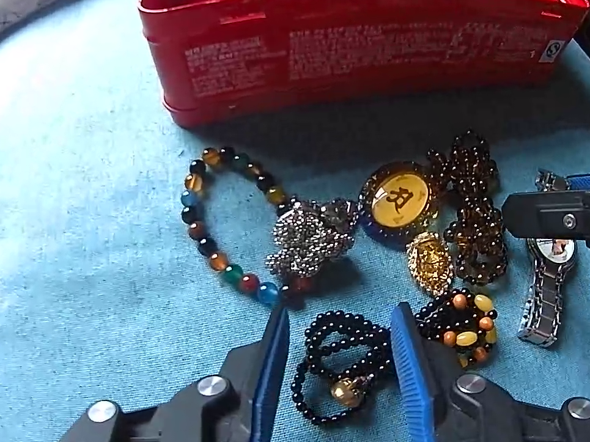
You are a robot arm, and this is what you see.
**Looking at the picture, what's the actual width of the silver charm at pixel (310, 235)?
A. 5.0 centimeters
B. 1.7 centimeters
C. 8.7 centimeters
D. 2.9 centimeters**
D.

